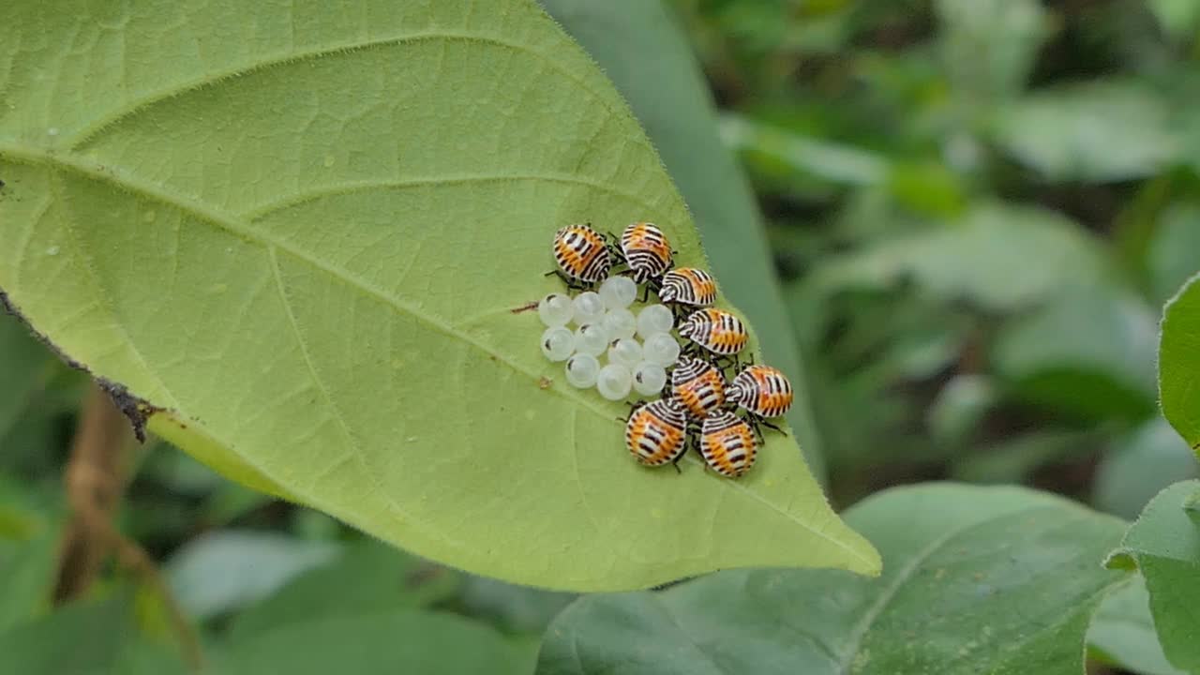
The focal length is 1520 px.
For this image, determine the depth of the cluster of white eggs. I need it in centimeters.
The depth is 6cm.
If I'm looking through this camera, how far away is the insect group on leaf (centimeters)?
About 6cm from the camera.
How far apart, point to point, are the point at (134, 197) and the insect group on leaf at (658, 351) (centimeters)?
I'd say 2cm.
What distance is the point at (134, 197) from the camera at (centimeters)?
The depth is 6cm.
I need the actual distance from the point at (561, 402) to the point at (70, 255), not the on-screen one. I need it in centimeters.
About 2cm apart.
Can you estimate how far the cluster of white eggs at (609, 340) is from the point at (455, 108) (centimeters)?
Approximately 1cm.
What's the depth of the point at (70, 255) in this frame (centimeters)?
Around 6cm.
